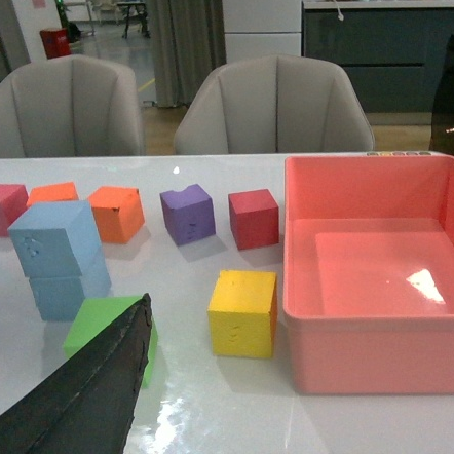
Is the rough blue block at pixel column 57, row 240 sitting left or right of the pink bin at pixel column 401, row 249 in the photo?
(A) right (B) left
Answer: (B) left
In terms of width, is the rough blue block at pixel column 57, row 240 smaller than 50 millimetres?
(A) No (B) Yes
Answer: (A) No
